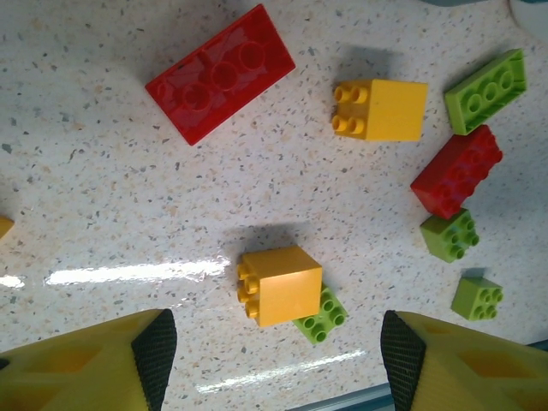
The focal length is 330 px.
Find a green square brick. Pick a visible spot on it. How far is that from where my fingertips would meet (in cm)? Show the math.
Where the fingertips would meet: pixel (278, 327), depth ≈ 9.3 cm
Green square brick: pixel (448, 237), depth ≈ 24.0 cm
Ahead = object depth − fingertip depth = 24.0 − 9.3 = 14.7 cm
Right of the fingertips ≈ 12.5 cm
Down from the fingertips ≈ -1.1 cm
Total distance = √(ahead² + right² + down²) = √(14.7² + 12.5² + (-1.1)²) = 19.3 cm
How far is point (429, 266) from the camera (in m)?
0.273
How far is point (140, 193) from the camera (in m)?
0.171
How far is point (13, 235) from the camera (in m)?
0.155
